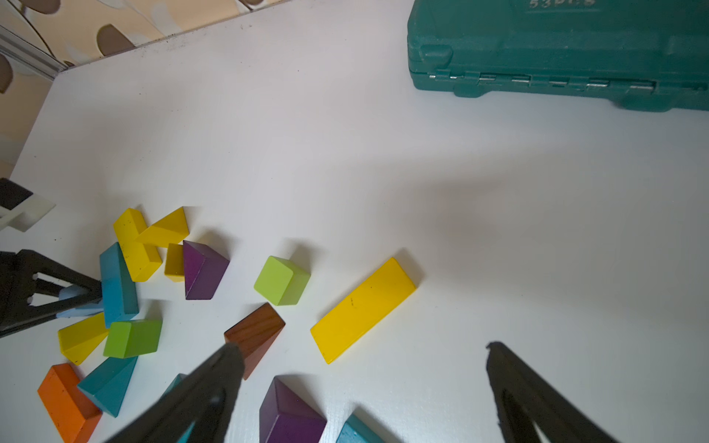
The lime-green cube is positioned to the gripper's left.
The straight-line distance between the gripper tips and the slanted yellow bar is 105 millimeters.
